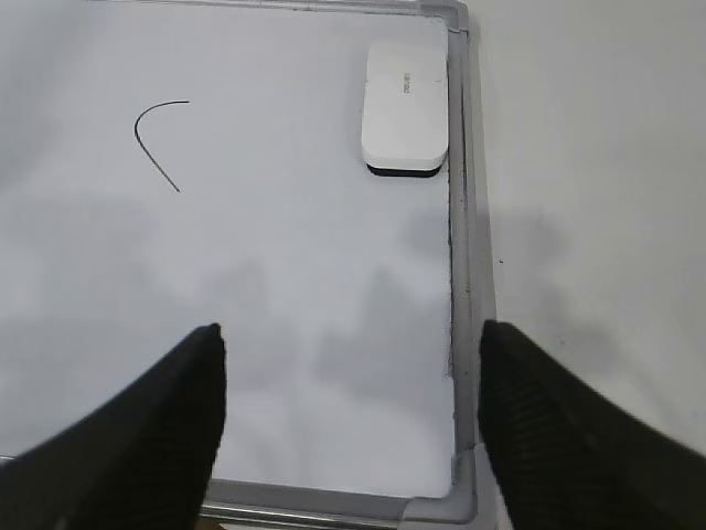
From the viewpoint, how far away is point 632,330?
32.5cm

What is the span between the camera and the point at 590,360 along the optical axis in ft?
1.034

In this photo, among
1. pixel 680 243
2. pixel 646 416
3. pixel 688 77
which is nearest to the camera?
pixel 646 416

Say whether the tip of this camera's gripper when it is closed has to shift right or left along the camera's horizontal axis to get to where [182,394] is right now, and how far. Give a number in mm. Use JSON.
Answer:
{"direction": "left", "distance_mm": 28}

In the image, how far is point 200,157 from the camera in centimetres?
39.8

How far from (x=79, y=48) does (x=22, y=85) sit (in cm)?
5.9

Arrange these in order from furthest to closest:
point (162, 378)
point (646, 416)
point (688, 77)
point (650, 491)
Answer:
point (688, 77)
point (646, 416)
point (162, 378)
point (650, 491)

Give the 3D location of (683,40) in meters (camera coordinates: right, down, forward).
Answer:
(0.291, -0.181, 0.484)

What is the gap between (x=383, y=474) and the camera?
0.273 metres

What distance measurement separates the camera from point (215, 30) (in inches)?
19.10

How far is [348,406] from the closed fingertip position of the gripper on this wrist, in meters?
0.184

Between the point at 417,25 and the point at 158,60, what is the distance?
22.8 cm

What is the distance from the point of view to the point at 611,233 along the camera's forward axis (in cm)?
36.5

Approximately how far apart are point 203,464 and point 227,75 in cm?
39.8

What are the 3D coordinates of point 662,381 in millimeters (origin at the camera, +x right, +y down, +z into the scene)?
(173, 77, 307)

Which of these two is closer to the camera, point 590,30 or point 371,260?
point 371,260

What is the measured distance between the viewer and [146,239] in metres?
0.357

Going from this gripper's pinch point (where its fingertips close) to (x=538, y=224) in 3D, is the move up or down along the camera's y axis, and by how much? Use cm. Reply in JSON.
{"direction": "up", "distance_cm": 3.9}

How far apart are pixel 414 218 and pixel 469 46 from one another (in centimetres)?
19.9

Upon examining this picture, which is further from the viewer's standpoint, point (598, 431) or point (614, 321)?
point (614, 321)

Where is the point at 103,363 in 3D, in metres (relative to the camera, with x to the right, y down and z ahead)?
(-0.143, 0.067, 0.309)

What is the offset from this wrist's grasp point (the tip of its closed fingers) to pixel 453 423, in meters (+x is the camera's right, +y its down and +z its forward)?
(0.053, 0.069, 0.167)

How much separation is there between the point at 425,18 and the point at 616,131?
0.198 metres

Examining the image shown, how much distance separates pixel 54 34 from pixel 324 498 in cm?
45.1

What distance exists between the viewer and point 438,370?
1.003ft

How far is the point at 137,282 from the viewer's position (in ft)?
1.111

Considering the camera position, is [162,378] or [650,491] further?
[162,378]
